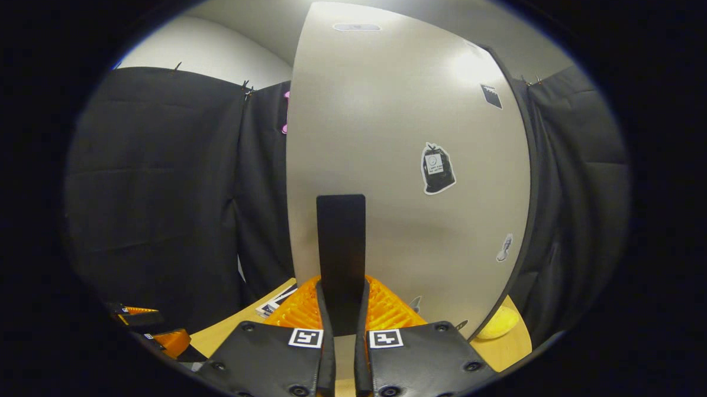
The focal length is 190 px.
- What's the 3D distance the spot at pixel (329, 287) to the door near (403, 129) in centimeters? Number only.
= 14.4
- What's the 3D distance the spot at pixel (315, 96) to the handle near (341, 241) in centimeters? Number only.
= 13.6
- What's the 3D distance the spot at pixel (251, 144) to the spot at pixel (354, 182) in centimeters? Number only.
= 72.0
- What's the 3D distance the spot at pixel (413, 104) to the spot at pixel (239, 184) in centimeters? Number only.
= 75.8
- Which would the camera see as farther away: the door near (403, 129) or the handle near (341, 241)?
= door
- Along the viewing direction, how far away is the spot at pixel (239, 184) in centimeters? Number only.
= 68.6
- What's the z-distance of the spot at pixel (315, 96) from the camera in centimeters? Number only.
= 14.0
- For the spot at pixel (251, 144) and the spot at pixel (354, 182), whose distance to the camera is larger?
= spot at pixel (251, 144)
